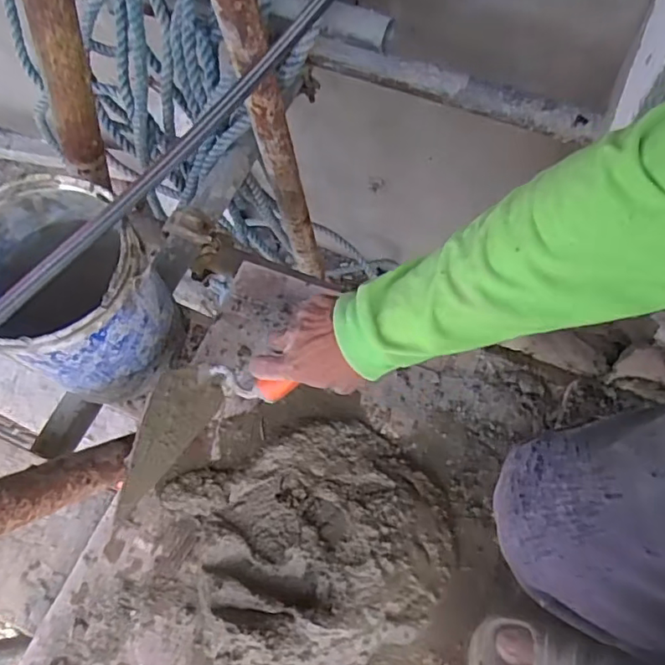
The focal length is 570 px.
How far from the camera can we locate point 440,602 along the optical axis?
21.93 inches

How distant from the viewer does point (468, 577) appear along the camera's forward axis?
1.859 feet

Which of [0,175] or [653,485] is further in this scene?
[0,175]

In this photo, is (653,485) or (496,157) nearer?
(653,485)

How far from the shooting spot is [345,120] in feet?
4.10

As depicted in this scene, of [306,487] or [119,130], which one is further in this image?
[119,130]

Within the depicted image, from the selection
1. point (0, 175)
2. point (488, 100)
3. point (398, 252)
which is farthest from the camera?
point (0, 175)

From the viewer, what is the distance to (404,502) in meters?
0.58

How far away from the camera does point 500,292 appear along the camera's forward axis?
385 mm

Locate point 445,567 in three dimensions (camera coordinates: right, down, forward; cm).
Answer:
(11.2, 23.3, 56.8)

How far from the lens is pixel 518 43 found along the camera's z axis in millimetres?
929

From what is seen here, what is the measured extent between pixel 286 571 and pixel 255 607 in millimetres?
45

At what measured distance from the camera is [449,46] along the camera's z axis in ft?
3.09

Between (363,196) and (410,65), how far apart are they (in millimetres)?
665

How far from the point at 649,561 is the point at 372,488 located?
307mm

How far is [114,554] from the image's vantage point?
59.3 cm

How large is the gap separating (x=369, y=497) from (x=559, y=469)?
0.27 m

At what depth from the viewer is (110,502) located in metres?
0.63

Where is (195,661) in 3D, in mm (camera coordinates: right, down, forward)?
(-130, 311, 547)

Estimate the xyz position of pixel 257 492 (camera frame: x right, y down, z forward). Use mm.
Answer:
(-79, 168, 606)

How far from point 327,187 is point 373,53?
0.68 metres

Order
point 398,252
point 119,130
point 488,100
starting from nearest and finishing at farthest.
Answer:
1. point 488,100
2. point 119,130
3. point 398,252

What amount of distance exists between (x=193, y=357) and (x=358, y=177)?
2.791 feet
